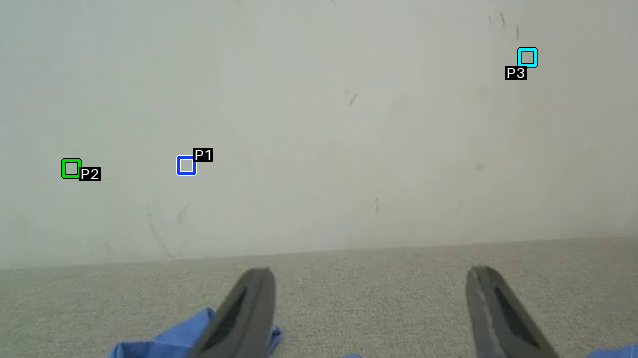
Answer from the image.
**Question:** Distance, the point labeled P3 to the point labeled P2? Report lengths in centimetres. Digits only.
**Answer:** 51.5

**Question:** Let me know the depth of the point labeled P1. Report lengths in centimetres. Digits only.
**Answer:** 58.1

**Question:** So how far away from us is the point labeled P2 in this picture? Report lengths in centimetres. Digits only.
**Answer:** 58.0

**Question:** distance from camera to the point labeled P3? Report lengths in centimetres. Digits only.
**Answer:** 53.8

